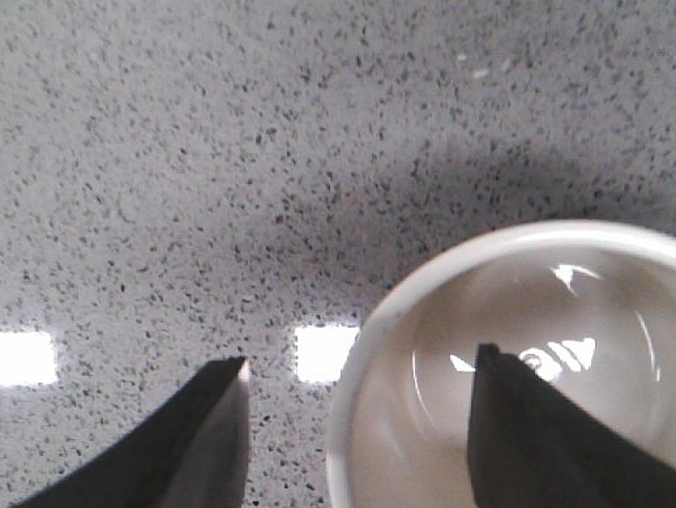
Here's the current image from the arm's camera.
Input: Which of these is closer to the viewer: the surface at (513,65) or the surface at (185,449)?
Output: The surface at (185,449)
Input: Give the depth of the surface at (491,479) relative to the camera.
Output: 109 mm
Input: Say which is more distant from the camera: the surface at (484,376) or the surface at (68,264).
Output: The surface at (68,264)
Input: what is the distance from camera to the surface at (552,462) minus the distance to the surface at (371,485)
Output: -70 mm
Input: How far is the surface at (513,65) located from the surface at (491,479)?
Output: 139 mm
